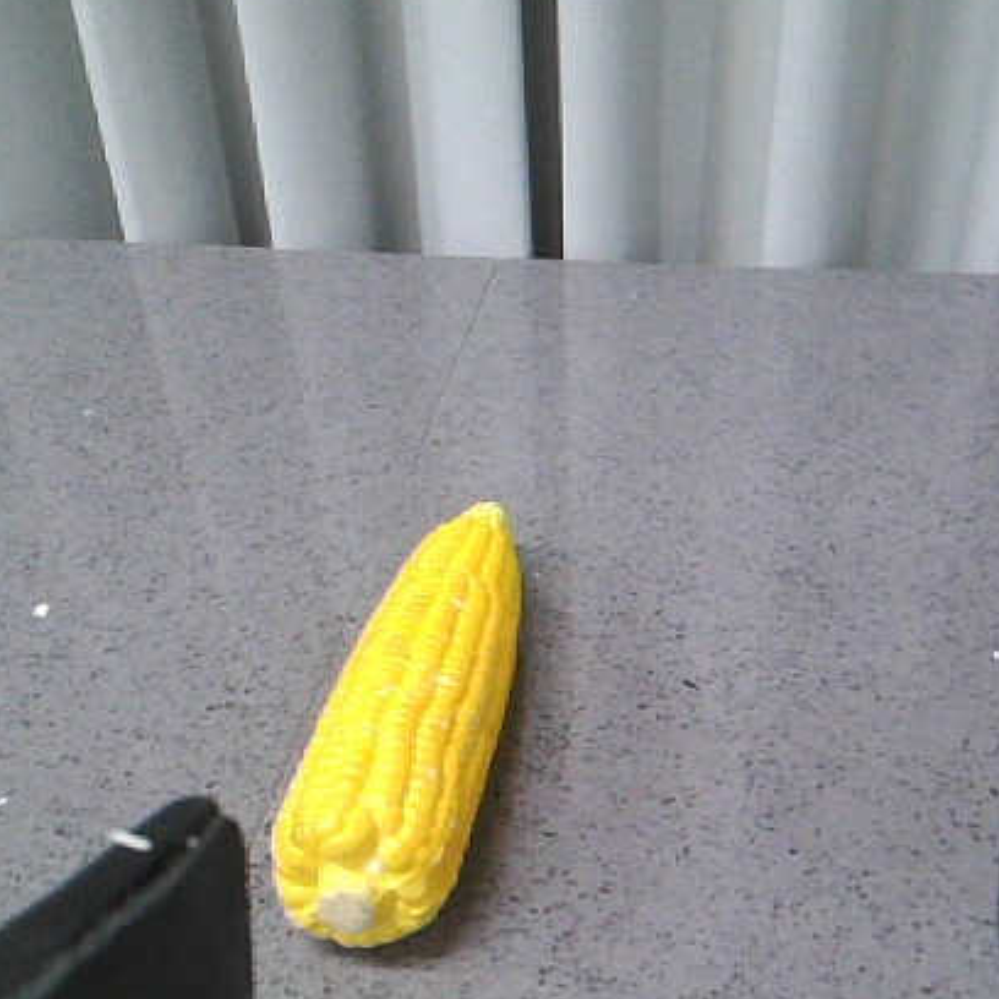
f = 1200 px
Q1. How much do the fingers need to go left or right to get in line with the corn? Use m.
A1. 0.056 to the left

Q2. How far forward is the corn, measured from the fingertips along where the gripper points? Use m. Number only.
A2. 0.181

